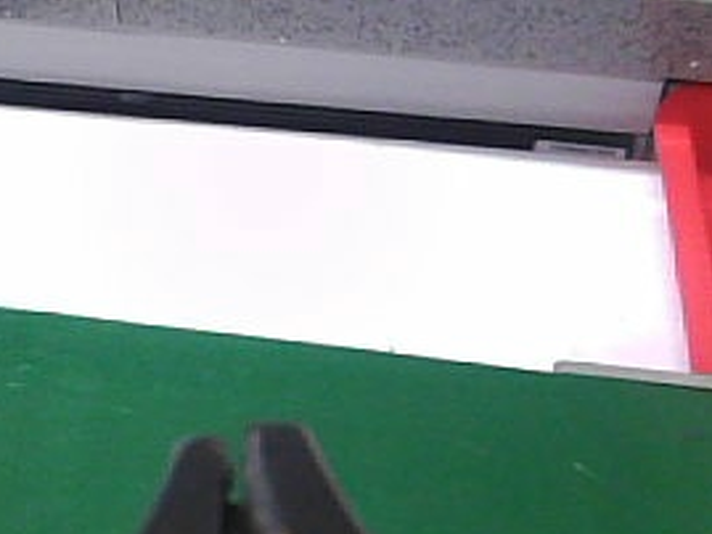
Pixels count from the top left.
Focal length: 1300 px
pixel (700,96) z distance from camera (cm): 53
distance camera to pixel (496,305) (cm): 51
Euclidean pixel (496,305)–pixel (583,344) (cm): 4
